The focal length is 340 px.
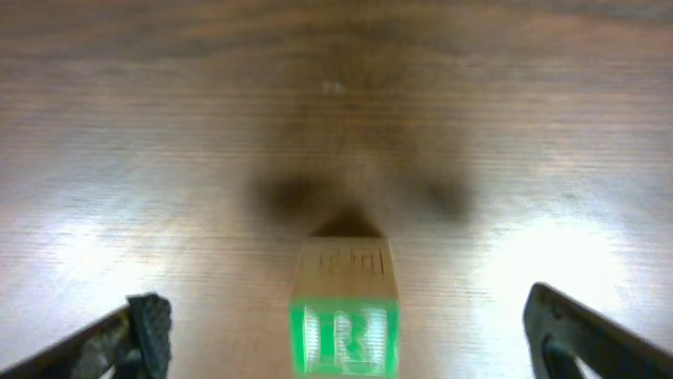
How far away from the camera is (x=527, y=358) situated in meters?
0.133

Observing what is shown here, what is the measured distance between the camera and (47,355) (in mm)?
63

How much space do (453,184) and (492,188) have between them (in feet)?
0.041

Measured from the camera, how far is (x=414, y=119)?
0.100 m

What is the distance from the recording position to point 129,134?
4.19 inches

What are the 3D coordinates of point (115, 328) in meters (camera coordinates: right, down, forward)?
(-0.048, 0.030, 0.073)

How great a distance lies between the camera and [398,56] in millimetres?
94

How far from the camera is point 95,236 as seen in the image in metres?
0.122

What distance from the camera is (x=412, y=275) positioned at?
12.1cm

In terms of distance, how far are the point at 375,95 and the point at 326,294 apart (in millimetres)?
57

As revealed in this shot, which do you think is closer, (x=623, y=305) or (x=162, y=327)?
(x=162, y=327)

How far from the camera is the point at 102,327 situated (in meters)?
0.072

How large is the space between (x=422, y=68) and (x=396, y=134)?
1.9 centimetres

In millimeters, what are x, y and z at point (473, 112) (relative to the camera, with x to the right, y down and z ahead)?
(40, -23, 98)

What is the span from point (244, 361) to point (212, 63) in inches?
4.59

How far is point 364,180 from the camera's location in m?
0.108

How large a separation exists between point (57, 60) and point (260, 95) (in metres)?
0.060

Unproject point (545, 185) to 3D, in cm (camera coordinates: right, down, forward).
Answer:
(6.5, -0.2, 10.6)

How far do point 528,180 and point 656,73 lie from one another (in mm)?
42

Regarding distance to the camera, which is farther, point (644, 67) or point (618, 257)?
point (618, 257)

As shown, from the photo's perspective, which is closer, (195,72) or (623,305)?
(195,72)
